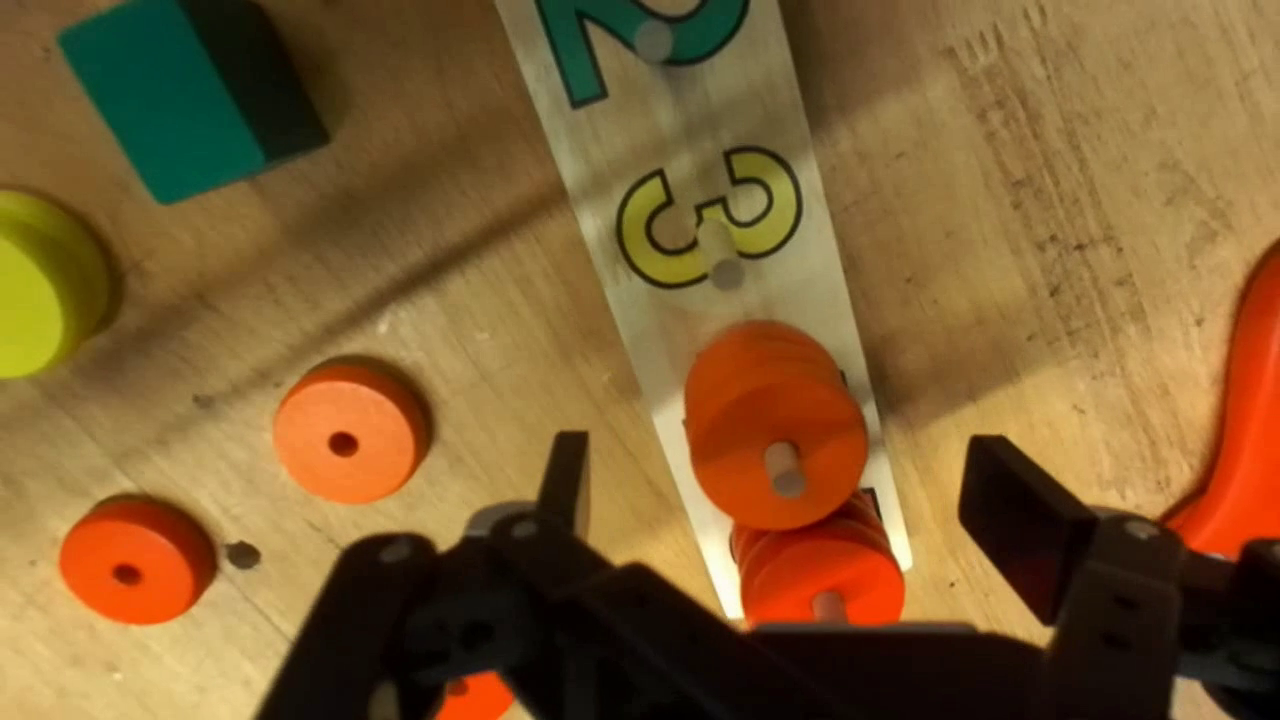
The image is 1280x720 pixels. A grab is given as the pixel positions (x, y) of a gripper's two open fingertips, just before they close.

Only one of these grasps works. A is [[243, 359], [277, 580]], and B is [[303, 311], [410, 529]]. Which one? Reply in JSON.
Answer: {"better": "B", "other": "misses"}

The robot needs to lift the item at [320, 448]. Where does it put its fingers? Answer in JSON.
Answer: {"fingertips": [[254, 362], [452, 486]]}

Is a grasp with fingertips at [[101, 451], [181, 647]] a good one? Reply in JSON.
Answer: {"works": true}

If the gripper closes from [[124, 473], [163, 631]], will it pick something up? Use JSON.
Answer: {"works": true}

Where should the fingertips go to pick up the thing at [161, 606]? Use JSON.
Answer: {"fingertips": [[48, 491], [234, 615]]}

